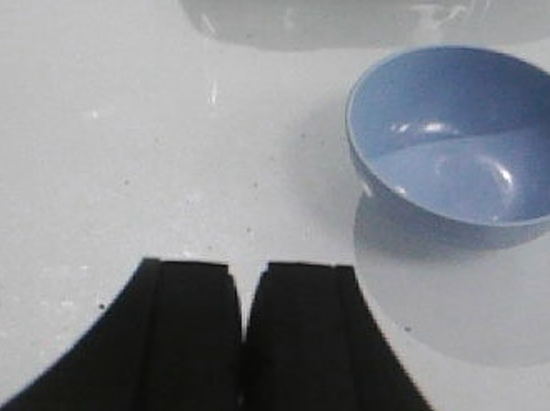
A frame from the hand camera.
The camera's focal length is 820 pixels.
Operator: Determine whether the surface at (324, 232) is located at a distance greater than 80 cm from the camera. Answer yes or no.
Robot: No.
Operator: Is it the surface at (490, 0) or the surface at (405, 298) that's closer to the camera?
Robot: In the comparison between the surface at (490, 0) and the surface at (405, 298), the closer to the camera is the surface at (405, 298).
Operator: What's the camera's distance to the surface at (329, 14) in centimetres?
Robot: By my estimate, the surface at (329, 14) is 57.7 cm from the camera.
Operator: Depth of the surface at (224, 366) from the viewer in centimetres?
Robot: From where the picture was taken, the surface at (224, 366) is about 9.2 cm away.
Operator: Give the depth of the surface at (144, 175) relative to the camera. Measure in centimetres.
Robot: The range from the camera to the surface at (144, 175) is 47.6 cm.
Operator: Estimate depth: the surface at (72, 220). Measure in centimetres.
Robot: From where the picture was taken, the surface at (72, 220) is about 45.3 cm away.
